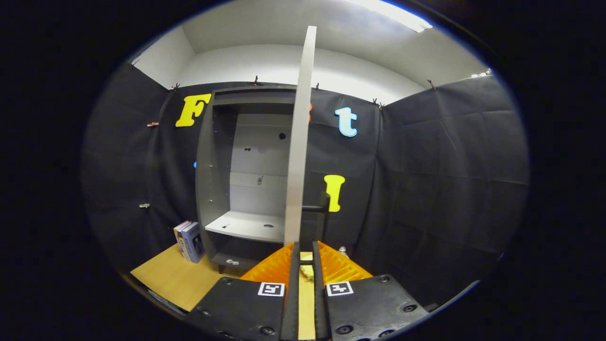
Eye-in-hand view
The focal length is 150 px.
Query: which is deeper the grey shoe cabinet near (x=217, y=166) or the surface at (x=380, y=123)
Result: The more distant is the surface at (x=380, y=123).
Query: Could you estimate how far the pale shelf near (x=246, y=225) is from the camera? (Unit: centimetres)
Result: Around 61.8 cm.
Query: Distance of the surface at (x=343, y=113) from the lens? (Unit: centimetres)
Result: 106.1 cm from the camera.
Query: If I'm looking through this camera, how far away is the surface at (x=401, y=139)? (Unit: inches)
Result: That's 35.2 in.
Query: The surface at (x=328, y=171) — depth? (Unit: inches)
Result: Approximately 43.2 in.
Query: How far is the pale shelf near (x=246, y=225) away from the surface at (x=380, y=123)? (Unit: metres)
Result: Somewhere around 1.270 m.
